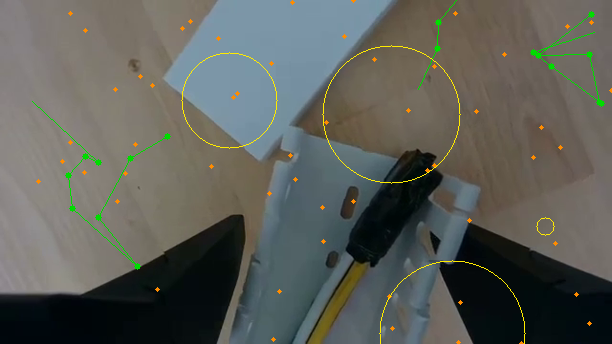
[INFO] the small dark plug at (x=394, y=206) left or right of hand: right
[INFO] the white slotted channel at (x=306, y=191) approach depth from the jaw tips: 1 centimeter
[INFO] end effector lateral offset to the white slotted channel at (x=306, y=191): left: 1 centimeter
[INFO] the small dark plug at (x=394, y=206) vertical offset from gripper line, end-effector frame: up: 1 centimeter
